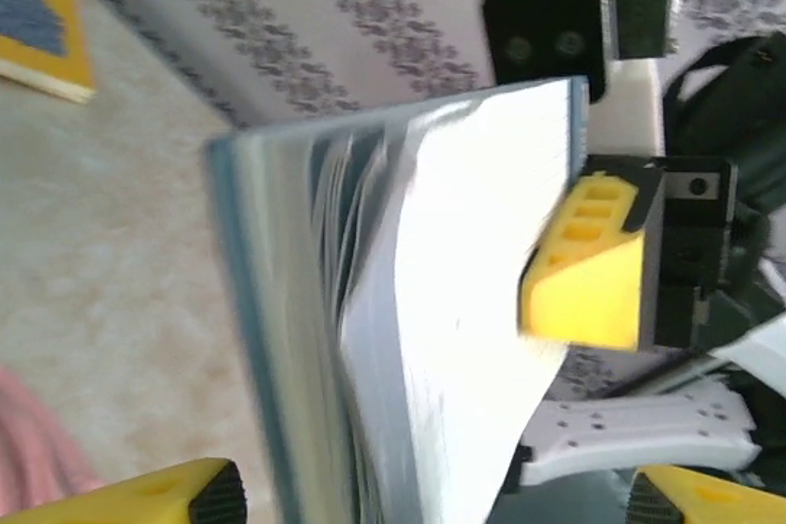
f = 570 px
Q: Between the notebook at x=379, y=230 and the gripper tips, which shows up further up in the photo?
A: the notebook at x=379, y=230
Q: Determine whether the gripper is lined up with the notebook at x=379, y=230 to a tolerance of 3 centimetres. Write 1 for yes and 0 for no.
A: 0
